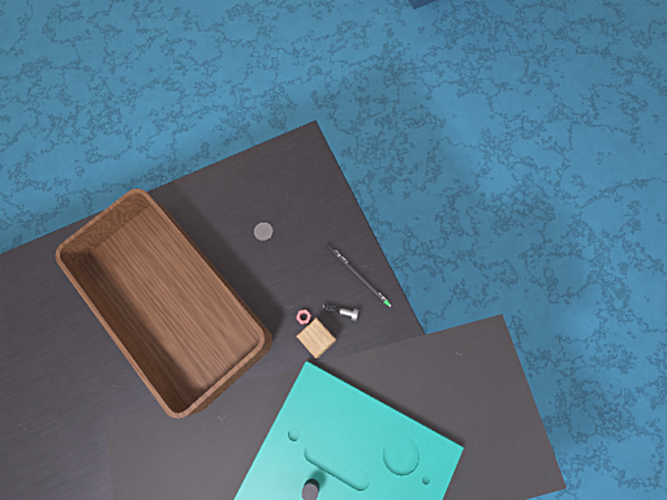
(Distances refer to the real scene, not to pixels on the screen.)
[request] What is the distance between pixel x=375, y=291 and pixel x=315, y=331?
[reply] 94 mm
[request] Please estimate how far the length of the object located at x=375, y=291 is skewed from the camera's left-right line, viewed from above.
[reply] 45 degrees
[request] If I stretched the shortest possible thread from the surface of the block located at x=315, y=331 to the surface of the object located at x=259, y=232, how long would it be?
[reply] 129 mm
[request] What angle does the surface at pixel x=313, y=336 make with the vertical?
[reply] 90 degrees
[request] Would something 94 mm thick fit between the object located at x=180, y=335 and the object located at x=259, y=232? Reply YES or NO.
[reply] NO
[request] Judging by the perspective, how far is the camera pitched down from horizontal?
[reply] 74 degrees
